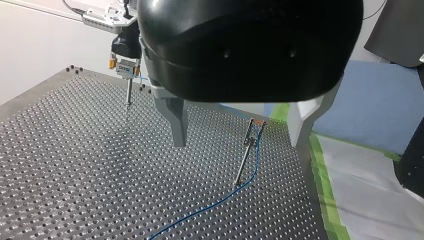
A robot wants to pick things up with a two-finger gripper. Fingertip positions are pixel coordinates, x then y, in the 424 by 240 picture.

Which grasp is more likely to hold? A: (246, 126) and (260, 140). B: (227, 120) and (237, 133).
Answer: A

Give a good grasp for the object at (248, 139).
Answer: [[239, 133], [269, 133]]

